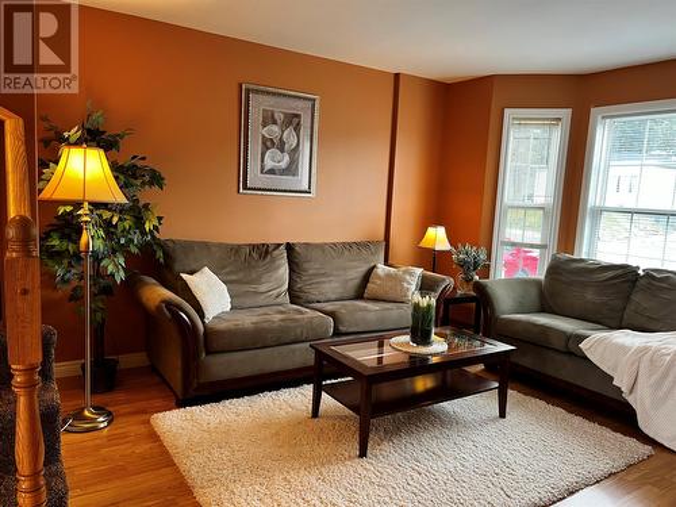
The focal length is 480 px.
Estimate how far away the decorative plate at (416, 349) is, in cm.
283.8
